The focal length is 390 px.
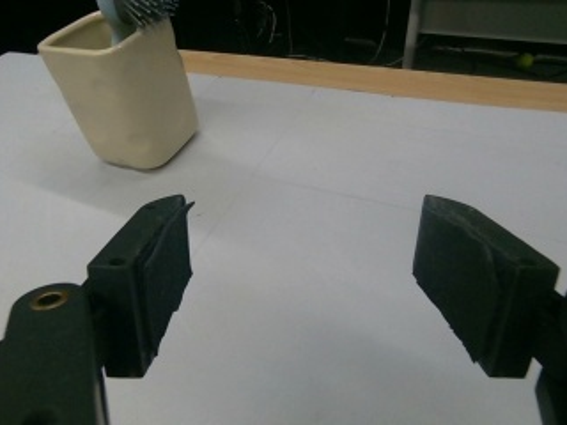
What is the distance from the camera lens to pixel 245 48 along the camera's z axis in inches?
70.98

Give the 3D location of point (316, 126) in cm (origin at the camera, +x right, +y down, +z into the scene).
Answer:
(3.0, -7.9, 35.4)

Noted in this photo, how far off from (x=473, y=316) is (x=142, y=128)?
0.276m

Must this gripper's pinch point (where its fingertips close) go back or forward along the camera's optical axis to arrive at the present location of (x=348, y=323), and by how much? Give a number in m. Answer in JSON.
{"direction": "forward", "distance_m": 0.102}

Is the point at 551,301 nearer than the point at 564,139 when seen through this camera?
Yes

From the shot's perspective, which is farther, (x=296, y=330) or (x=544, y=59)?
(x=544, y=59)

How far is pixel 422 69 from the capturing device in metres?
1.781

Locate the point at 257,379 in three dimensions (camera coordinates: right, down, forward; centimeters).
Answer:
(-1.3, 8.6, 19.8)

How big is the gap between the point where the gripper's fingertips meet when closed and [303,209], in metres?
0.168

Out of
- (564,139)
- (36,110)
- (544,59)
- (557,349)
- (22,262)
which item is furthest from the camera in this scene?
(544,59)

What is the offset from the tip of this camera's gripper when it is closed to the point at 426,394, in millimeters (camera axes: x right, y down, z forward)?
(63, 81, 73)

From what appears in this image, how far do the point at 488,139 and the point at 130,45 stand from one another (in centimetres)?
28.3

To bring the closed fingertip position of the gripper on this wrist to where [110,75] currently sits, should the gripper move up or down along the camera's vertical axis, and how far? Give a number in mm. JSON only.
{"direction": "up", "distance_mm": 102}

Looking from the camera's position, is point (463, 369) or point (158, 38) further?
point (158, 38)

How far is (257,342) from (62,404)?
17.4cm

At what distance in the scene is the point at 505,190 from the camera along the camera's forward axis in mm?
274

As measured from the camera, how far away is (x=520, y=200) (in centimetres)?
26.6

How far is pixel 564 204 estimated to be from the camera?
25.9cm

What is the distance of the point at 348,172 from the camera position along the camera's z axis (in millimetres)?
304

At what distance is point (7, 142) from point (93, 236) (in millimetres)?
205

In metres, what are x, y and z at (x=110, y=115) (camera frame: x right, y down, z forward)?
(-0.130, -0.073, 0.286)

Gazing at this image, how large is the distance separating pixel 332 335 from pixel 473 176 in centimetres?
16.6

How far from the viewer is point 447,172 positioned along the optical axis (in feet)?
0.960

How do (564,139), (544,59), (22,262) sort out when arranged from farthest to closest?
1. (544,59)
2. (564,139)
3. (22,262)

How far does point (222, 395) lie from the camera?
0.636 feet

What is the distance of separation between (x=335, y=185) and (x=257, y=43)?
177.9 centimetres

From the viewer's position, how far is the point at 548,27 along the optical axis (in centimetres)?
133.8
